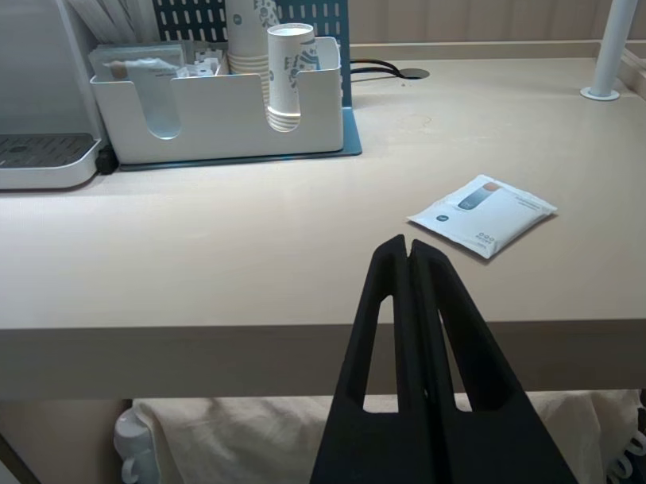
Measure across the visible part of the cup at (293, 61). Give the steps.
Real span ≈ 10.0 cm
Edges: (292, 23), (295, 114)
Apparent span = √((295 - 292)² + (114 - 23)²) = 91 px
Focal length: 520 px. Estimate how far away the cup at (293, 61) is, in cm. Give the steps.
Distance = focal length × real span / apparent span = 520 × 10.0 / 91 = 57.1 cm
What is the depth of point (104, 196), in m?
0.579
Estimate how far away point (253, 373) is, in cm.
45.4
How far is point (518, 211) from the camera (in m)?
0.524
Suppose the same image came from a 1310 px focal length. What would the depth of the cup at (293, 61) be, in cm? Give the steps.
Distance = focal length × real span / apparent span = 1310 × 10.0 / 91 = 144.0 cm
